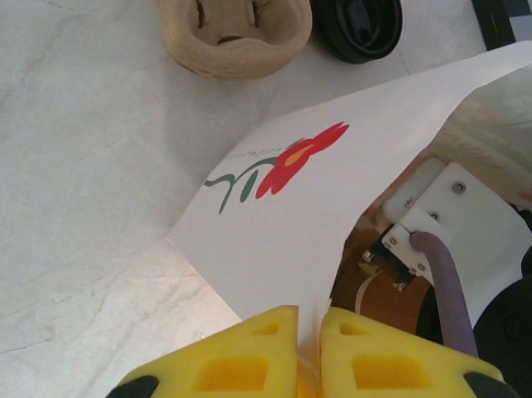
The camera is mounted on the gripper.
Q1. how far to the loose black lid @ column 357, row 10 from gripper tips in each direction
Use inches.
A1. right: 2.0in; up: 1.1in; forward: 14.4in

